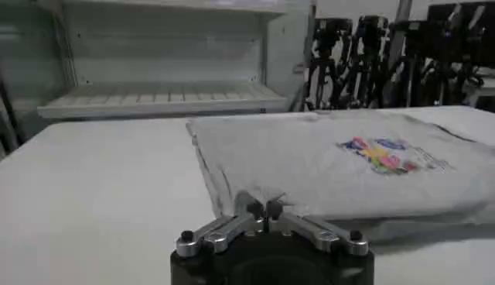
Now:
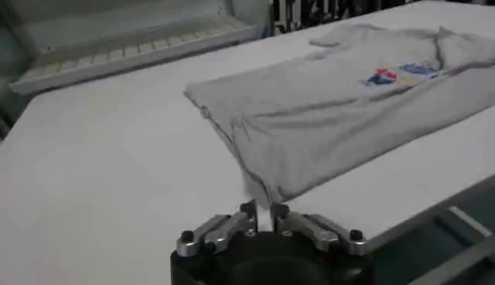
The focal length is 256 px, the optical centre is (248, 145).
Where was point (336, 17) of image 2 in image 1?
[364, 105]
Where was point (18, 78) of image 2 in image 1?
[47, 103]
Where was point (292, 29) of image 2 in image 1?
[321, 107]
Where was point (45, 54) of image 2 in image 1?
[80, 87]
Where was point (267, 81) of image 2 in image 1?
[296, 157]
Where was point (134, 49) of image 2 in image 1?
[164, 98]
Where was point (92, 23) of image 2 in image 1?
[133, 68]
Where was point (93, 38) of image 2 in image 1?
[130, 80]
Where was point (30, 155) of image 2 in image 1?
[10, 188]
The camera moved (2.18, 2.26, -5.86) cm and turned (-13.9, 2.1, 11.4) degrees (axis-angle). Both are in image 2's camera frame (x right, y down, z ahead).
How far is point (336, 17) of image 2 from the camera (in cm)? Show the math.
Match in image 1: (364, 105)
Lens distortion: small
With the camera's turn undone = (364, 105) rotated by (13.9, -2.1, -11.4) degrees = (345, 16)
Disparity in x = 345 − 336 = 9 px, too small to triangulate
Depth by eye ≈ 139.7 cm
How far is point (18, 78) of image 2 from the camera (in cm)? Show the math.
Match in image 1: (47, 103)
Lens distortion: small
With the camera's turn undone = (47, 103) rotated by (13.9, -2.1, -11.4) degrees = (9, 80)
Disparity in x = 9 − 18 = -9 px, too small to triangulate
Depth by eye ≈ 90.5 cm
